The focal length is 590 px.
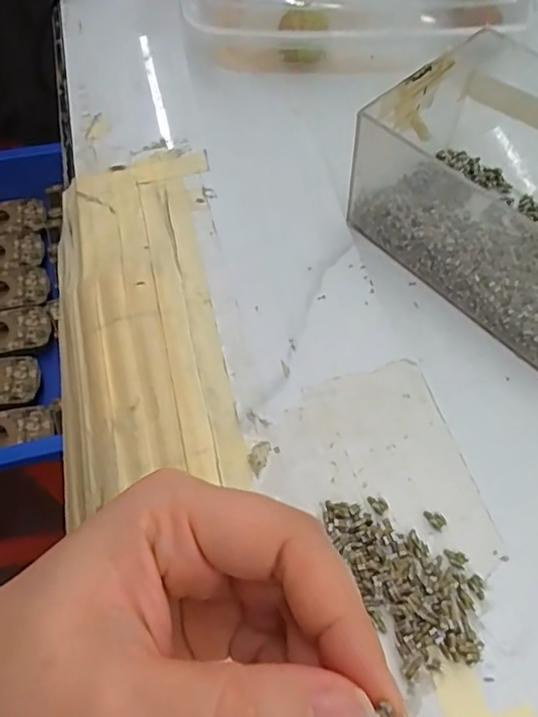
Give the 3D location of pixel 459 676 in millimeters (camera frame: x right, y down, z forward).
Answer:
(66, 110, 215)

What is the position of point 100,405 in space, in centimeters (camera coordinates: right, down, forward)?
(-7.4, 2.0, 25.8)

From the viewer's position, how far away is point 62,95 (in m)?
0.369

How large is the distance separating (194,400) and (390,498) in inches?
3.58

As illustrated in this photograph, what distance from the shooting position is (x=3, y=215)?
661mm

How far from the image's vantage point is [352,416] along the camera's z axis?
0.259 meters

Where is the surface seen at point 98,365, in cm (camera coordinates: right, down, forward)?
(-7.8, 0.3, 26.7)

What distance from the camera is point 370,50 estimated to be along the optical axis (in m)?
0.346

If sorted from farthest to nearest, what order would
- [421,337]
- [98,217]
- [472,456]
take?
[98,217] > [421,337] > [472,456]

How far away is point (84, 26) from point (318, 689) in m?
0.413

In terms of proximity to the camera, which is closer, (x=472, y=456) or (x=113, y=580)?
(x=113, y=580)

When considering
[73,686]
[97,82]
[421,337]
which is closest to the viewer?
[73,686]

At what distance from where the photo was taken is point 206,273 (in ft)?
0.967

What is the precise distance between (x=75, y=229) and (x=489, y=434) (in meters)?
0.230

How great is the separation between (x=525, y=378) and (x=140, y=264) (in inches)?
7.38

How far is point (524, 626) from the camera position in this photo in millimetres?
222

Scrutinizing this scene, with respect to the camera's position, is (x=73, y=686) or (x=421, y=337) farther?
(x=421, y=337)

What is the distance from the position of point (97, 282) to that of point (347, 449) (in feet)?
0.472

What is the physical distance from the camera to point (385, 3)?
1.094ft

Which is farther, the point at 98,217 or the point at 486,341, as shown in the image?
the point at 98,217

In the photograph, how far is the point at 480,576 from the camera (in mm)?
227

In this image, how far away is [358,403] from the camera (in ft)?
0.859

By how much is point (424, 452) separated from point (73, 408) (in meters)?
0.155
